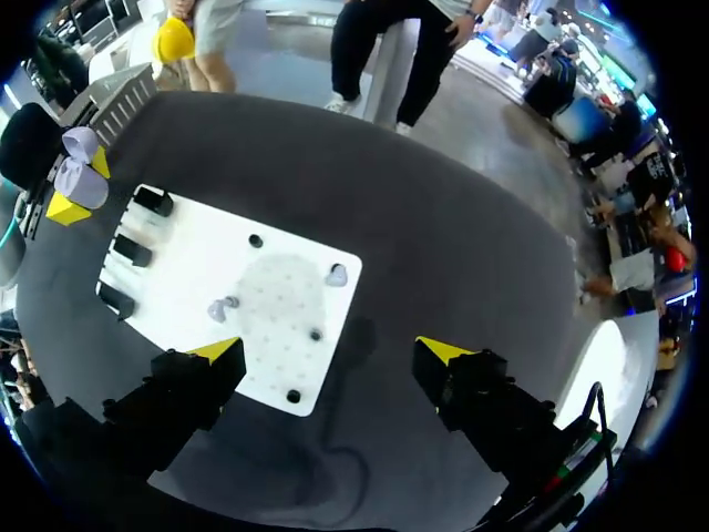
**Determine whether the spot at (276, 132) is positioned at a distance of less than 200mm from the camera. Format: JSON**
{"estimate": false}

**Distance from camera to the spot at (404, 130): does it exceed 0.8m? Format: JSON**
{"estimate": true}

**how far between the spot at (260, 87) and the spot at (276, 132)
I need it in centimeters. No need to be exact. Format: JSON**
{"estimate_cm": 139}

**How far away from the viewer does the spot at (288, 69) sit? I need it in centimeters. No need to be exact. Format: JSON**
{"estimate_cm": 121}

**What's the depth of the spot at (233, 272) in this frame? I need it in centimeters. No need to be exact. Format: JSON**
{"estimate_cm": 20}

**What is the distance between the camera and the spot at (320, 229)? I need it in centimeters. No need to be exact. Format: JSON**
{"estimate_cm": 22}

